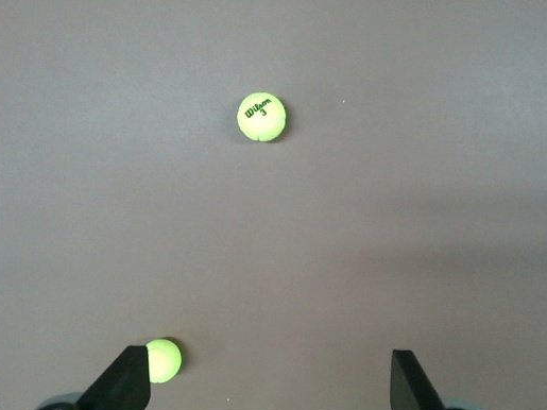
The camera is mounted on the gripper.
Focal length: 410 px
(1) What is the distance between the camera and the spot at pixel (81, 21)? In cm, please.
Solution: 63.9cm.
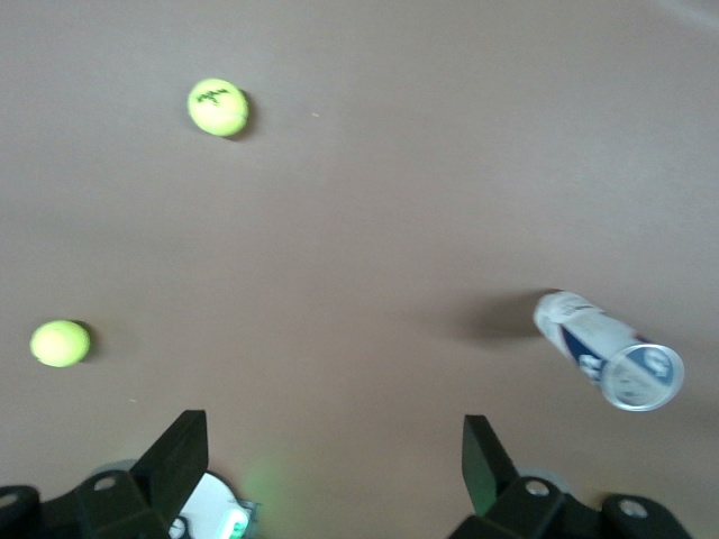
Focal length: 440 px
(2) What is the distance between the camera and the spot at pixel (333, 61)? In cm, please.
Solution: 57.4cm.
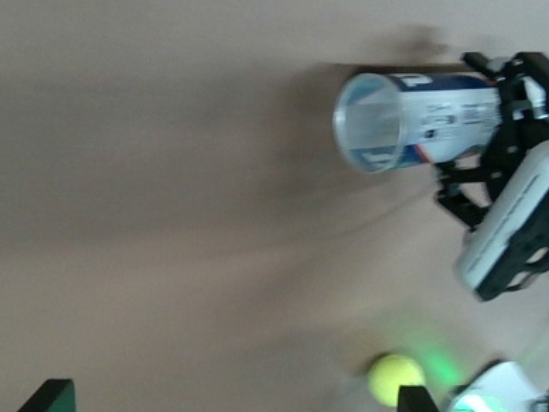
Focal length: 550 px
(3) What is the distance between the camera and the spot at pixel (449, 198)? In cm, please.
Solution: 43.5cm.
